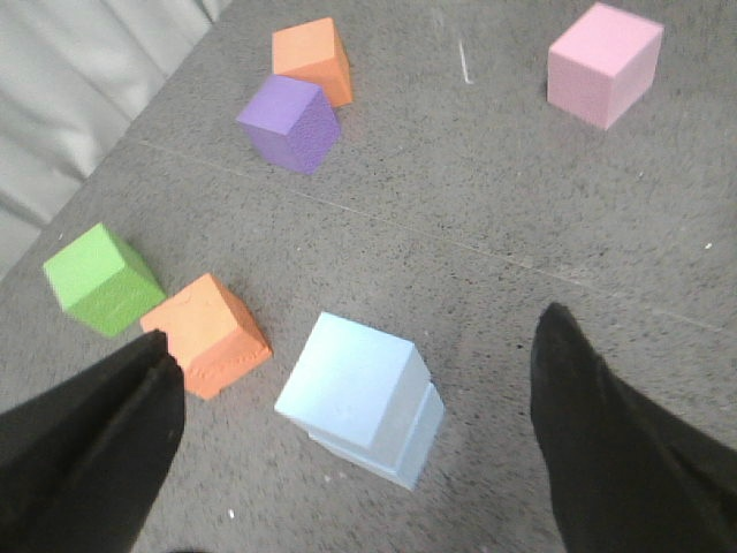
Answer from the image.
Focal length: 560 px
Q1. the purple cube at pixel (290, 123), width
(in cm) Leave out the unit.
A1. 8.4

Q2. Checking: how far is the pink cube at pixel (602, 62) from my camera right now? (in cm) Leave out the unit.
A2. 43.6

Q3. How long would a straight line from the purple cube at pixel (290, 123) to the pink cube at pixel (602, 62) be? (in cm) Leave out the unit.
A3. 25.7

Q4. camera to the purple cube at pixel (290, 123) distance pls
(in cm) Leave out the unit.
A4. 49.6

